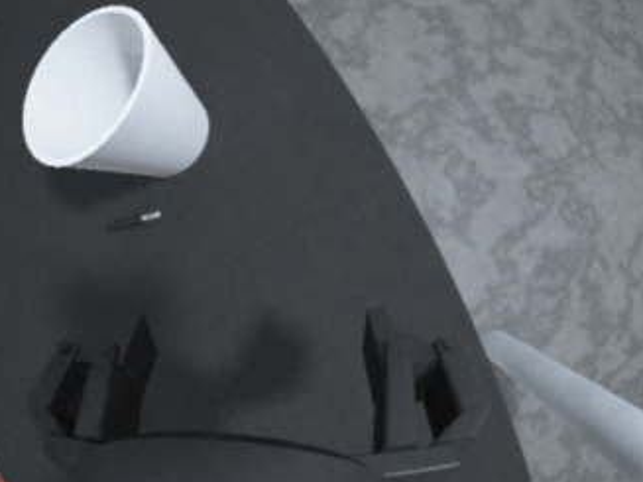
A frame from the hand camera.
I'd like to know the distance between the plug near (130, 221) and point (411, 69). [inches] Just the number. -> 43.2
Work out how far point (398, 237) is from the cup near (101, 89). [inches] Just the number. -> 8.0
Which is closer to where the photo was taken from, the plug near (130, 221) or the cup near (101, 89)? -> cup
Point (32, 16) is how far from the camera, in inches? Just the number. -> 10.4
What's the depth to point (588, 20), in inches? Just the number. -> 39.4
